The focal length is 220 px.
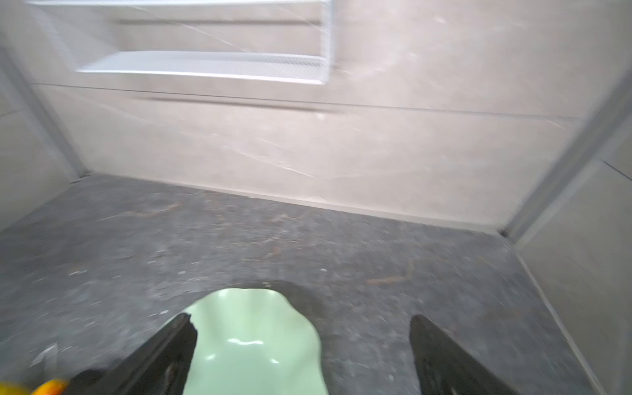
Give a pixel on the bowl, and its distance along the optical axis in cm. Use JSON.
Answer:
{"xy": [252, 342], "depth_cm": 31.7}

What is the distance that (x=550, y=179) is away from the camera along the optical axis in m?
0.411

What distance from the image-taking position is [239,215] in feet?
1.708

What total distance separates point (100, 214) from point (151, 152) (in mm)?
179

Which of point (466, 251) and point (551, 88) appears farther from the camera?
point (466, 251)

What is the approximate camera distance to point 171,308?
0.363 metres

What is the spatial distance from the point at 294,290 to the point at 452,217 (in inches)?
15.03

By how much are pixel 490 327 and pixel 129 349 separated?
0.550m

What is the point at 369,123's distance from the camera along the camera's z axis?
0.436 m

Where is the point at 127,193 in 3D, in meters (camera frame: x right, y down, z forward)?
(-0.468, -0.011, 0.574)

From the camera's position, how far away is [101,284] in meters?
0.392

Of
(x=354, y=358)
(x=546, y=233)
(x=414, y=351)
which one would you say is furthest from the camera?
(x=546, y=233)

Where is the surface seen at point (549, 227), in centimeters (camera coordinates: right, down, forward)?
(44.3, 5.1, 40.5)

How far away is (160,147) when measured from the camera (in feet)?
1.878

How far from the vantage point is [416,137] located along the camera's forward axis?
43.4cm

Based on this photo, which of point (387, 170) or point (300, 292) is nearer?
point (300, 292)

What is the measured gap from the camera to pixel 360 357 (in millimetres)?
318

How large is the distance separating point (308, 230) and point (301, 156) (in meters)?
0.157
